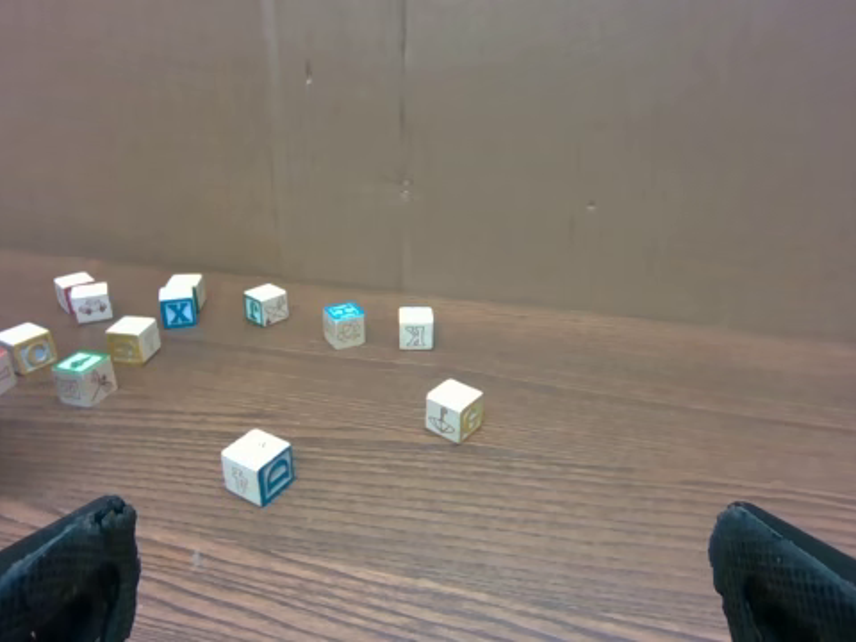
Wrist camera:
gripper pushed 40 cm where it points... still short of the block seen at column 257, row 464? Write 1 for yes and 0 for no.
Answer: 0
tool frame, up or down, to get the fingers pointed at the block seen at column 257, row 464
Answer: Down.
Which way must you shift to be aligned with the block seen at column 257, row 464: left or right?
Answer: Left.
